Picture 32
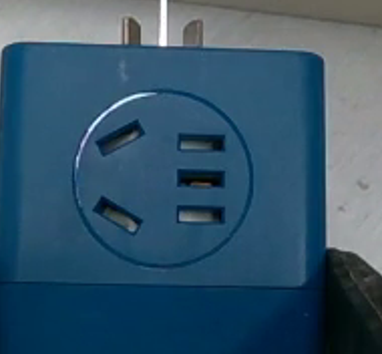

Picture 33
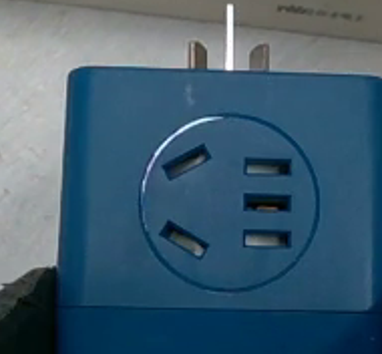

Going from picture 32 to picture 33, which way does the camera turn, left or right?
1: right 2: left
2
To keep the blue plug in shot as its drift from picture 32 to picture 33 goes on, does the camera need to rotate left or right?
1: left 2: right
2
